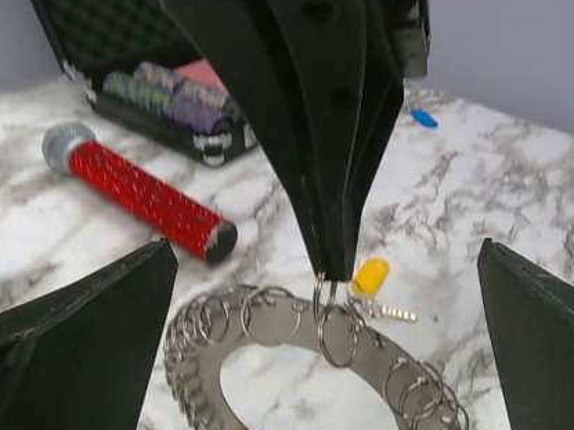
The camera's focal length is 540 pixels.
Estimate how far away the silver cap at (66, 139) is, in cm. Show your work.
True span ≈ 4.8 cm
Edge pixels: (49, 165), (79, 123)
Apparent span = √((79 - 49)² + (165 - 123)²) = 52 px
Distance from the camera = focal length · true span / apparent span = 540 · 4.8 / 52 = 49.8 cm
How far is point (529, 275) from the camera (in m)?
0.116
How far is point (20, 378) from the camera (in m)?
0.080
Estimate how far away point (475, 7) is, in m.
0.757
